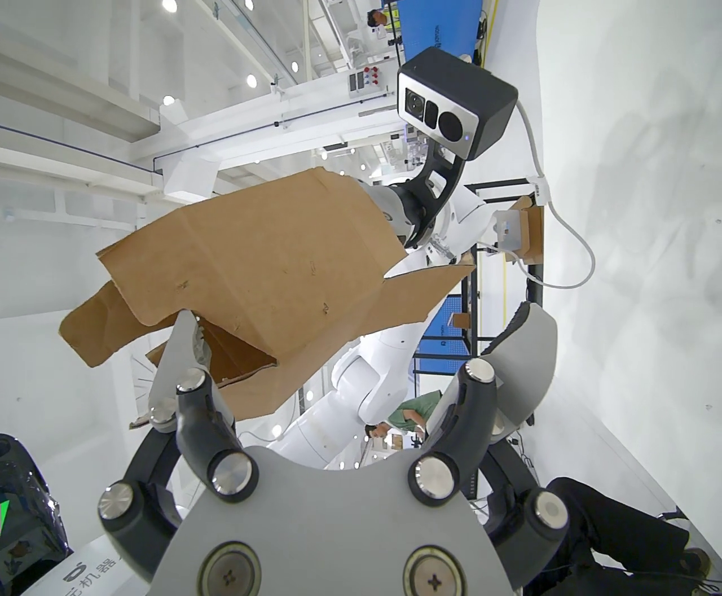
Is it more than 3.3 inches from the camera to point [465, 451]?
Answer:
no
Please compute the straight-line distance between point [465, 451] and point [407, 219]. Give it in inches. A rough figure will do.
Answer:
8 inches
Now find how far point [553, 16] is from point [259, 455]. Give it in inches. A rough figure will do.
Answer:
23 inches
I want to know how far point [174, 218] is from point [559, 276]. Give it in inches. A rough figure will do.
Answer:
19 inches
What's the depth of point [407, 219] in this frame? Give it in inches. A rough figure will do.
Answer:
9 inches
